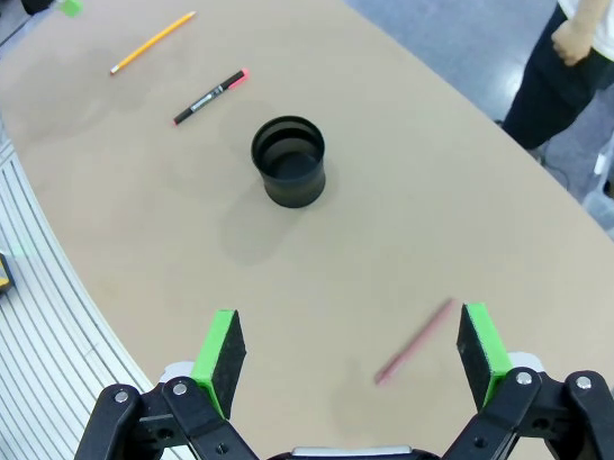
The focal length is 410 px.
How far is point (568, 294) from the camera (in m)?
0.501
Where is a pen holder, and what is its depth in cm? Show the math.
Pixel: (288, 145)
Endpoints: (287, 116), (290, 207)
Apparent size = √((290 - 287)² + (207 - 116)²) = 91 px
Physical size ≈ 11.5 cm
Depth = focal length · physical size / apparent size = 410 · 11.5 / 91 = 51.8 cm
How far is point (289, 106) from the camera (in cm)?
57.8
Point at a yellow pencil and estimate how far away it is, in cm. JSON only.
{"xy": [175, 25], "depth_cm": 62.2}
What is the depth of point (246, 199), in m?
0.531
